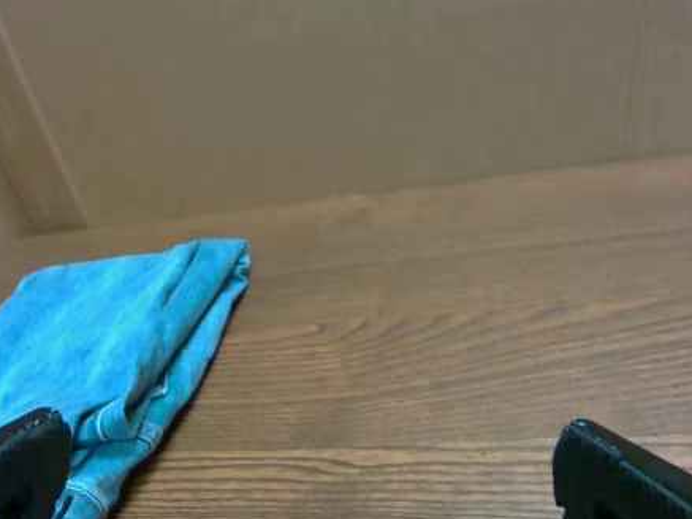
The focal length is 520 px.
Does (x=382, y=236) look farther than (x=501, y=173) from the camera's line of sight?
No

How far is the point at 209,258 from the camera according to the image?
1.455 feet

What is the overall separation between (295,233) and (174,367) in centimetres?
24.4

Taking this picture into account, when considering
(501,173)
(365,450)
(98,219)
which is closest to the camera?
(365,450)

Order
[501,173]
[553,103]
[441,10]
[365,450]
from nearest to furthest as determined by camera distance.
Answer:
[365,450] < [441,10] < [553,103] < [501,173]

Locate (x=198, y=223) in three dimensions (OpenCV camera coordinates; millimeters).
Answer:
(-184, -44, 631)

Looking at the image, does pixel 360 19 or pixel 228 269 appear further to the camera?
pixel 360 19

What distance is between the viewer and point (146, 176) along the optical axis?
635 millimetres

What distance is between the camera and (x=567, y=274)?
1.367 ft

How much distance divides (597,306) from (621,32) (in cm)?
30.8

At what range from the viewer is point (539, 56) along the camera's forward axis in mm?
533

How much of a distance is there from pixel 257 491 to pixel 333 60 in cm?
43.1

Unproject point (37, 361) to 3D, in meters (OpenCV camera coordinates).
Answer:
(-0.232, 0.077, 0.372)

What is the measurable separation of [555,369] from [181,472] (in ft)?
0.788

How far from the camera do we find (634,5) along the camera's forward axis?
1.661ft

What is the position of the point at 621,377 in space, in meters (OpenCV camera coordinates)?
(0.165, 0.071, 0.318)

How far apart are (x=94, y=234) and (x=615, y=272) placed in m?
0.597

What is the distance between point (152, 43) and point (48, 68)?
136mm

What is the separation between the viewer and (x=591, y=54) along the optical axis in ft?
1.736

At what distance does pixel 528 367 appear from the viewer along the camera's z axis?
33.7 centimetres

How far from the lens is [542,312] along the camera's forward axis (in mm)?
381

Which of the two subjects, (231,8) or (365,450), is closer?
(365,450)

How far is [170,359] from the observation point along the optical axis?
0.352 metres
